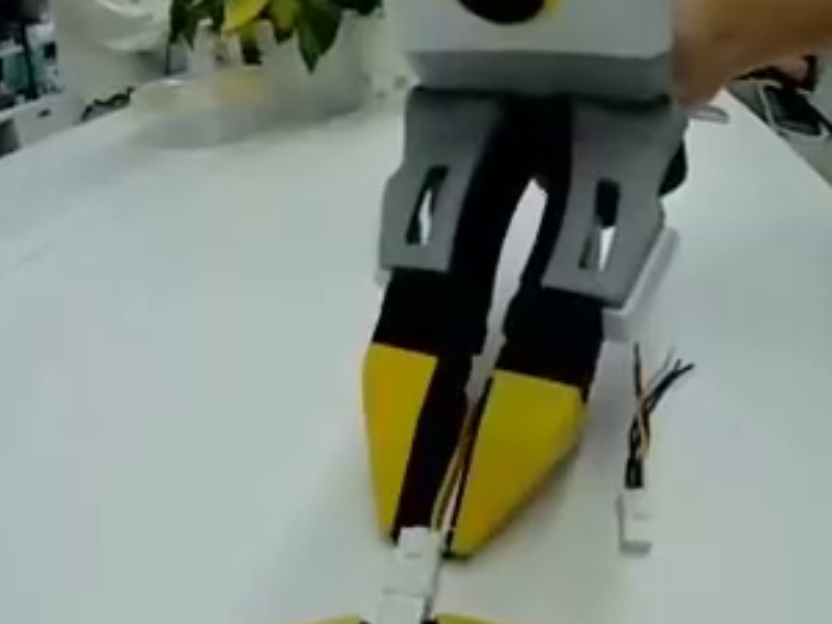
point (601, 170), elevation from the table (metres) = 0.083
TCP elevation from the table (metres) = 0.016
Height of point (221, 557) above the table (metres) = 0.000
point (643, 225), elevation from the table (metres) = 0.072
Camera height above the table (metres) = 0.126
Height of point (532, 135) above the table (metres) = 0.086
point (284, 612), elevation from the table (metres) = 0.000
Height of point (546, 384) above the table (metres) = 0.042
